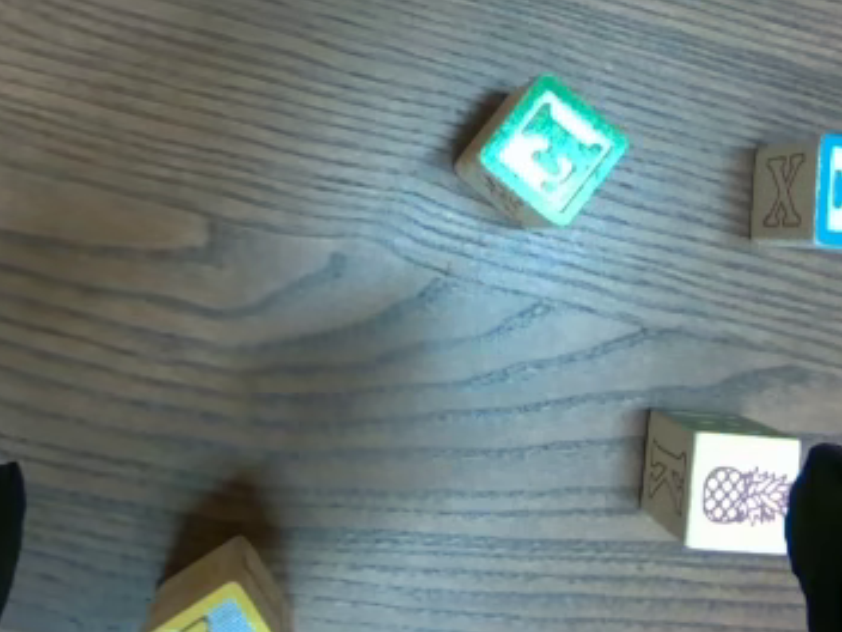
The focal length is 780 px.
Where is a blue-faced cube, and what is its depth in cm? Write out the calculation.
Pixel: (836, 183)
Edge pixels: (832, 247), (841, 135)
Span in pixels = √((841 − 832)² + (247 − 135)²) = 112 px
Real span ≈ 3.1 cm
Depth = focal length × real span / span in pixels = 780 × 3.1 / 112 = 21.6 cm
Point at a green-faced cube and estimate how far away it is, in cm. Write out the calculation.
Pixel: (544, 154)
Edge pixels: (500, 207), (585, 103)
Span in pixels = √((585 − 500)² + (207 − 103)²) = 134 px
Real span ≈ 3.5 cm
Depth = focal length × real span / span in pixels = 780 × 3.5 / 134 = 20.4 cm
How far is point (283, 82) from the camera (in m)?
0.227
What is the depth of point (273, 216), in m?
0.225
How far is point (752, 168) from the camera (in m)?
0.240
